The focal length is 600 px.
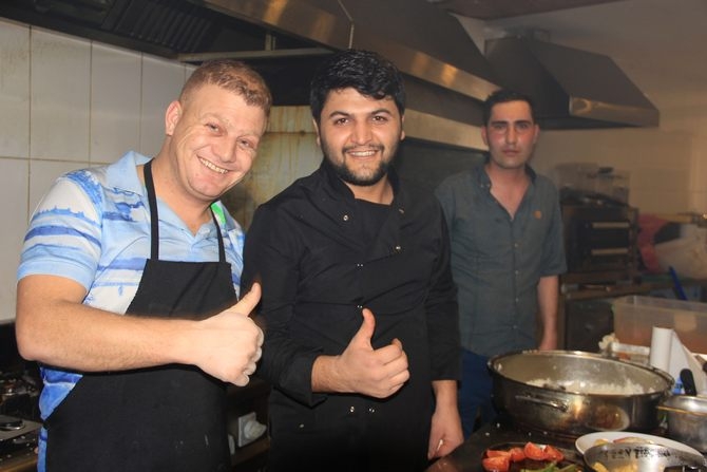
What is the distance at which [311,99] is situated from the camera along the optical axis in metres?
1.65

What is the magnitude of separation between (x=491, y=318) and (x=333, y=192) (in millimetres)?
1134

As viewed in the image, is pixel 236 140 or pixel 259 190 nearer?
pixel 236 140

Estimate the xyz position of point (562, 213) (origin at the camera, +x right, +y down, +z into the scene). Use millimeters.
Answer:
(1259, -133, 3594)

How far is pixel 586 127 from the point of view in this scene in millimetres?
4348

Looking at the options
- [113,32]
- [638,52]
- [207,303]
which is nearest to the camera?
[207,303]

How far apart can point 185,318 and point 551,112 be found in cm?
301

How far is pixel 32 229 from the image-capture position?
105 cm

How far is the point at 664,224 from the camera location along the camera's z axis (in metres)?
4.87

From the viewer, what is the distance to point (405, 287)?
1627 mm

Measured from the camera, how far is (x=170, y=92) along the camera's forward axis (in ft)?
8.00

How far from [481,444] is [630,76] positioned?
183 inches

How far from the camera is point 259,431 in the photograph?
219cm

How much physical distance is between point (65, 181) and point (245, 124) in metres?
0.36

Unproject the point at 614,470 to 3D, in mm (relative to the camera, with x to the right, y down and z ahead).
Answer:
(494, 443, 1130)

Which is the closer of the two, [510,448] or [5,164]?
[510,448]

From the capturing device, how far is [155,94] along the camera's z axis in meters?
2.38

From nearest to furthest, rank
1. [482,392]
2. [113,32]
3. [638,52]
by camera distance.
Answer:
[113,32] → [482,392] → [638,52]

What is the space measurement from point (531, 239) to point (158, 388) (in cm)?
175

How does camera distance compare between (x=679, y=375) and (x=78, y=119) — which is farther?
(x=78, y=119)

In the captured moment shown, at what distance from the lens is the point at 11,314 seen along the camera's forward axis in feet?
6.32

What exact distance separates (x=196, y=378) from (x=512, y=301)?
1.56 metres

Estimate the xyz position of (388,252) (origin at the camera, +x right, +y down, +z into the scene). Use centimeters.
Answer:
(9, 5, 159)
